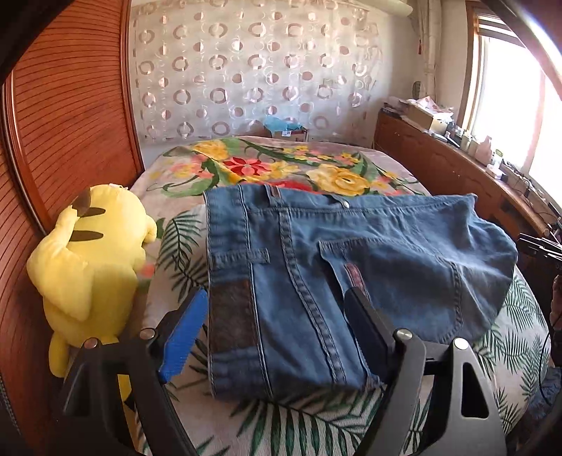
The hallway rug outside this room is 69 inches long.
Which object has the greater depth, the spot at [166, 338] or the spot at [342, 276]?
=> the spot at [342, 276]
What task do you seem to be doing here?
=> You seem to be handling a denim garment laid out on a bed, perhaps to fold it.
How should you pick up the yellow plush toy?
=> Close the gripper gently around its soft body and lift it slowly.
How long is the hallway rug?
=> The hallway rug is 69 inches long.
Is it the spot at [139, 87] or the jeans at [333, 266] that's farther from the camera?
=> the spot at [139, 87]
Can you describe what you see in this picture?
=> A denim garment is spread out on a bed with floral and leafy fabric, with a yellow plush toy beside it, a cluttered wooden ledge by a bright window, and gripper fingers in the foreground.
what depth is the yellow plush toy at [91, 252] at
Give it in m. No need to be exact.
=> roughly 0.30 meters
